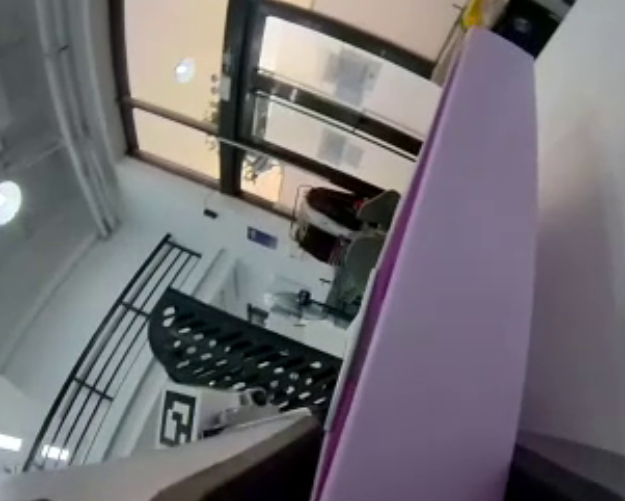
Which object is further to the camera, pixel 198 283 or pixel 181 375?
pixel 198 283

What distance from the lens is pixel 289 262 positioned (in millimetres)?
4770

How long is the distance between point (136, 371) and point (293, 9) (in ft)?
14.498

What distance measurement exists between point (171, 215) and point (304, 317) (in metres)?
2.607

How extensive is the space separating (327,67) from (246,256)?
3.064m

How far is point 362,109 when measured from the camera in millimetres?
3068

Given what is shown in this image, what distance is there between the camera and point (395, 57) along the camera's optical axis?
2.578m

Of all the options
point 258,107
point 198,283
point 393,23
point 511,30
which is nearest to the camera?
point 511,30

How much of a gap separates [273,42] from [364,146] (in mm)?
1420

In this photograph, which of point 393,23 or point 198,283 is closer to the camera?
point 393,23

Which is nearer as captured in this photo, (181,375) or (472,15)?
(181,375)

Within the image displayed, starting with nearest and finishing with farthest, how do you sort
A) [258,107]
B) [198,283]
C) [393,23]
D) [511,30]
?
[511,30] < [393,23] < [258,107] < [198,283]

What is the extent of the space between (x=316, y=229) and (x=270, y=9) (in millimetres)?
2397

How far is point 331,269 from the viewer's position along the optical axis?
4539mm

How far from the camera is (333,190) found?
143.70 inches

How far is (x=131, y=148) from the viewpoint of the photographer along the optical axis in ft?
15.471

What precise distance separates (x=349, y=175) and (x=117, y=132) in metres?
3.506

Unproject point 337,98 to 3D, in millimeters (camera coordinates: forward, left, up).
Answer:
(3078, -205, 1550)

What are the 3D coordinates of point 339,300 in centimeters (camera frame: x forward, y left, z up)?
(432.6, -36.1, -69.0)

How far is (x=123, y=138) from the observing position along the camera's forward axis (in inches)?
179.67

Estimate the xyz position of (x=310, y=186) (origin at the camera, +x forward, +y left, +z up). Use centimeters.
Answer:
(374.3, 3.6, 76.1)

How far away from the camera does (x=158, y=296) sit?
478.9 centimetres

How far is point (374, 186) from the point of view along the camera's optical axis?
12.030ft
